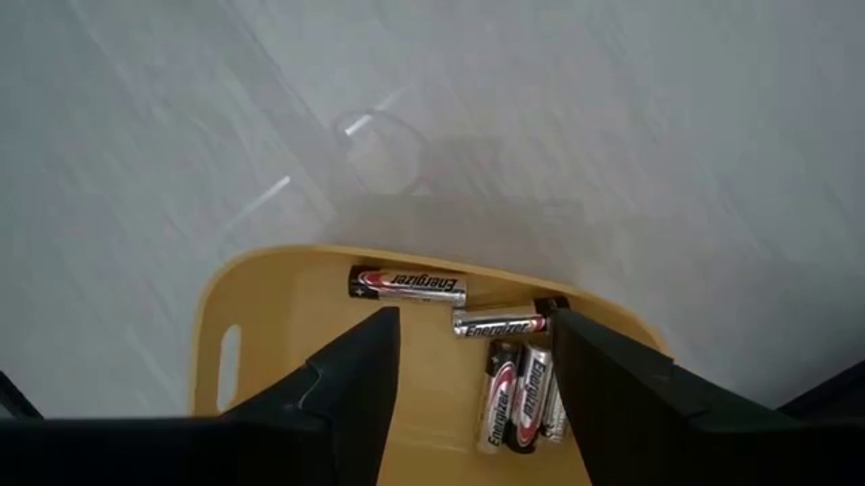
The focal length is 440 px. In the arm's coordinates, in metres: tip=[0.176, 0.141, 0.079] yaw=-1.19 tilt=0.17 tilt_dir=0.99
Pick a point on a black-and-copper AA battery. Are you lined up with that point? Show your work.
Black-and-copper AA battery: at (535, 365)
Where the gripper would land: (479, 263)
Offset right in the picture: about 0.026 m
Offset up in the picture: about -0.048 m
Picture right, in the arm's axes = (cos(yaw), sin(yaw)) = (cos(-1.19), sin(-1.19)) = (0.372, -0.928)
Picture up, in the arm's axes = (-sin(yaw), cos(yaw)) = (0.928, 0.372)
Move = offset right * picture right + offset up * picture up = 0.026 * (0.372, -0.928) + (-0.048) * (0.928, 0.372) = (-0.035, -0.042) m
New position = tip + move = (0.176, 0.141) + (-0.035, -0.042) = (0.141, 0.099) m
Length of the move = sqrt((-0.035)^2 + (-0.042)^2) = 0.055 m
Lined up (within 0.02 m)? 0.055 >= 0.02, so no
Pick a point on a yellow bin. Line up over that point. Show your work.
Yellow bin: at (277, 292)
Where the gripper would land: (479, 263)
Offset right in the picture: about -0.085 m
Offset up in the picture: about -0.020 m
Picture right, in the arm's axes = (cos(yaw), sin(yaw)) = (cos(-1.19), sin(-1.19)) = (0.372, -0.928)
Picture up, in the arm's axes = (-sin(yaw), cos(yaw)) = (0.928, 0.372)
Move = offset right * picture right + offset up * picture up = -0.085 * (0.372, -0.928) + (-0.020) * (0.928, 0.372) = (-0.050, 0.071) m
New position = tip + move = (0.176, 0.141) + (-0.050, 0.071) = (0.126, 0.212) m
Length of the move = sqrt((-0.050)^2 + 0.071^2) = 0.087 m
Lined up to begin with (within 0.02 m)? 0.087 >= 0.02, so no
